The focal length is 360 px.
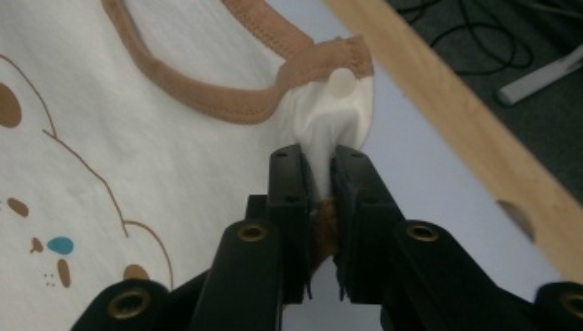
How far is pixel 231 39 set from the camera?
117 mm

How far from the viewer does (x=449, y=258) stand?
0.065 meters

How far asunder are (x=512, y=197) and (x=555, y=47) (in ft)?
5.015

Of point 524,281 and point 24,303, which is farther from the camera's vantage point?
point 524,281

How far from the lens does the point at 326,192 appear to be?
9.7 cm

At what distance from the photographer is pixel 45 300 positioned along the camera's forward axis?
0.573ft

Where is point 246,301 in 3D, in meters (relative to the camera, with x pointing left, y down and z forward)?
(0.007, 0.020, 0.054)

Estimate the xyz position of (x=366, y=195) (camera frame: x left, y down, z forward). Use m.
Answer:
(-0.016, 0.006, 0.079)

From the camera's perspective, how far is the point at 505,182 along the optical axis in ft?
1.184

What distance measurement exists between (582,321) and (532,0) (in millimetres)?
1992

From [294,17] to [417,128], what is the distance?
169 mm

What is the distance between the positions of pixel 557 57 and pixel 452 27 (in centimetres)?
44.9

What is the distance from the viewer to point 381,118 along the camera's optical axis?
33.4 centimetres

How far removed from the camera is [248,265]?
0.062m

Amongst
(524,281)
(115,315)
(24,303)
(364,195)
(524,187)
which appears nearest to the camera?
(115,315)

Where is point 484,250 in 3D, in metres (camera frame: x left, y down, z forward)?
(-0.155, 0.068, 0.297)

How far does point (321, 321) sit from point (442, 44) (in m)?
1.394

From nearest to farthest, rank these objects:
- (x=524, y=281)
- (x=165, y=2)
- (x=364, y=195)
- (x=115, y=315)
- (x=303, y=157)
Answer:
(x=115, y=315), (x=364, y=195), (x=303, y=157), (x=165, y=2), (x=524, y=281)

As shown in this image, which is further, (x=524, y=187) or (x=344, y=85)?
(x=524, y=187)

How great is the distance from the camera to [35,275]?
0.576 feet

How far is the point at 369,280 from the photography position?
3.09 inches

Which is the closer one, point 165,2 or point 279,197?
point 279,197

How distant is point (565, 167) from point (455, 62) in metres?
0.510
